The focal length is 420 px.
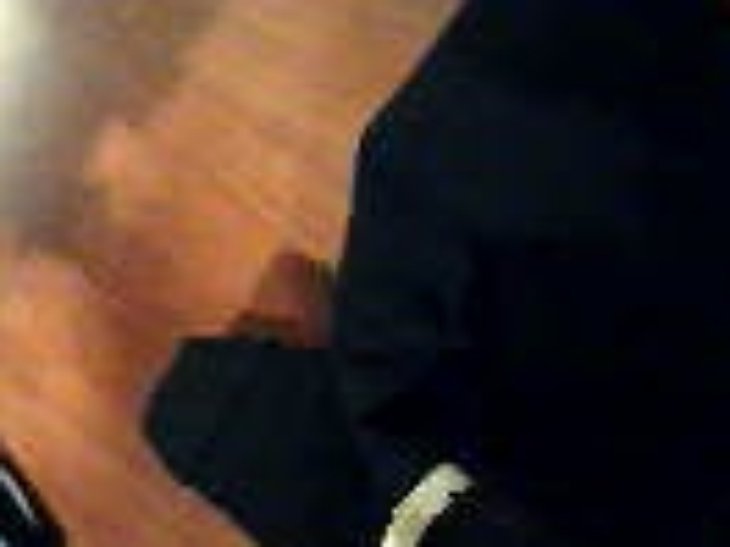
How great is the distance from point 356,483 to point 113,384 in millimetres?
143

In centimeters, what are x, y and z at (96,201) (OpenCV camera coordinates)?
(-15.5, -5.1, 22.0)

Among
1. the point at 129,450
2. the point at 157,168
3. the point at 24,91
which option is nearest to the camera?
the point at 129,450

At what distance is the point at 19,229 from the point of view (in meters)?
0.23

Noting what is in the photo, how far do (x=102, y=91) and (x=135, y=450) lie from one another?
237 mm

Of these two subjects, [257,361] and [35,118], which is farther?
[35,118]

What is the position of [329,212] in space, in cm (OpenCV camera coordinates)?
(-1.6, -2.9, 20.1)

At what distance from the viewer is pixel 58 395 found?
193mm

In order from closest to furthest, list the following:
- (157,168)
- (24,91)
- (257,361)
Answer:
(257,361) → (157,168) → (24,91)

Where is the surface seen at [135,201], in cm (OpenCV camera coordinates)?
(-12.6, -4.6, 21.6)

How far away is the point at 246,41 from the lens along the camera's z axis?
23.4 centimetres

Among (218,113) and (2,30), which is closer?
(218,113)

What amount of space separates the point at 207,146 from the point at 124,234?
0.222 feet

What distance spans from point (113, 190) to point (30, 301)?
0.298 feet

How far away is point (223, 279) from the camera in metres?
0.20

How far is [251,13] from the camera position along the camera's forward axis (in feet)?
0.79

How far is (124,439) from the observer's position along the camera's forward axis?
0.18 metres

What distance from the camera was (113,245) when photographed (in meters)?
0.21

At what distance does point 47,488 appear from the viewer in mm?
179

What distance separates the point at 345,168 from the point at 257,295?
0.243 ft

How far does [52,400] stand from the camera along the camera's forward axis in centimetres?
19.2

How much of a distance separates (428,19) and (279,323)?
18.3cm

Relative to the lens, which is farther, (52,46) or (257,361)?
(52,46)
